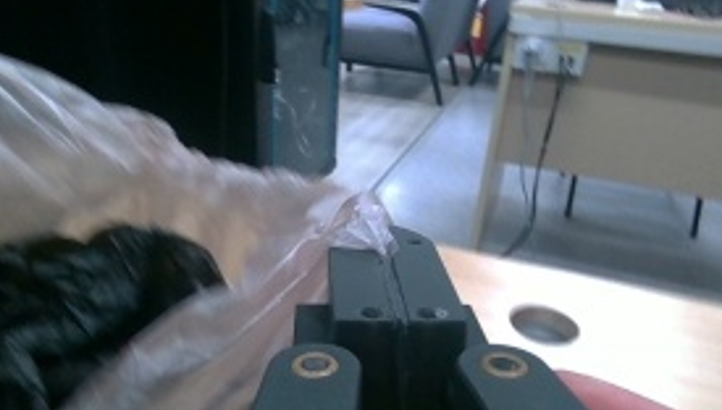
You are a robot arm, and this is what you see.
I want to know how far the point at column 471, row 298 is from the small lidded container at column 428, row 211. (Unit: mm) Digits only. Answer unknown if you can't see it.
unknown
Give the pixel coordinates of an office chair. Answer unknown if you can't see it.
column 431, row 14
